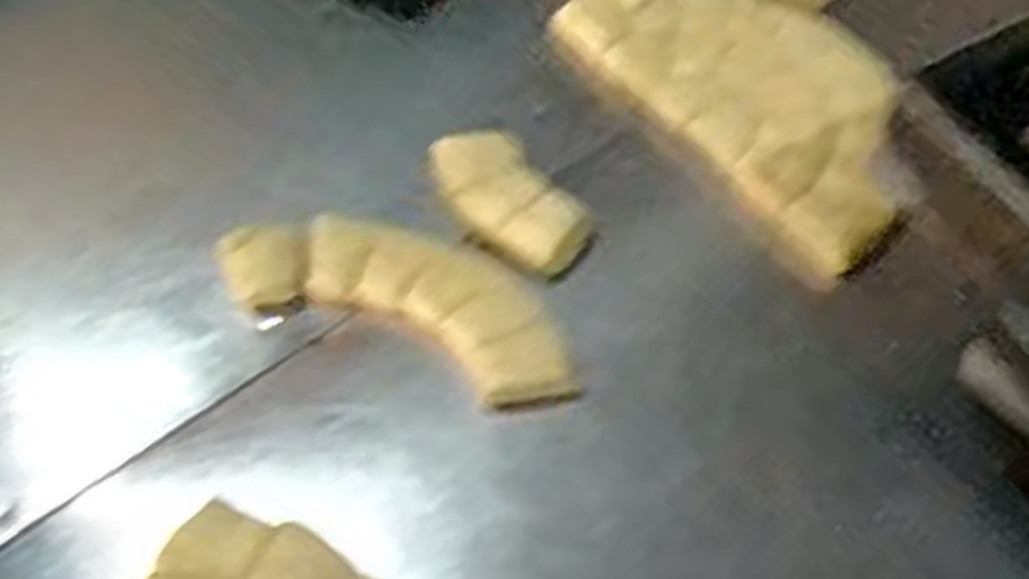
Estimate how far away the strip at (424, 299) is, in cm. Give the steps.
Edges: (216, 245), (580, 388)
Real span ≈ 25.6 cm
Span in pixels = √((580 - 216)² + (388 - 245)²) = 391 px
Focal length ≈ 1150 px
Distance from the camera = focal length · real span / span in pixels = 1150 · 25.6 / 391 = 75.3 cm
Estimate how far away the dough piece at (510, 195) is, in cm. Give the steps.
Edges: (441, 137), (571, 266)
Real span ≈ 12.8 cm
Span in pixels = √((571 - 441)² + (266 - 137)²) = 183 px
Distance from the camera = focal length · real span / span in pixels = 1150 · 12.8 / 183 = 80.4 cm
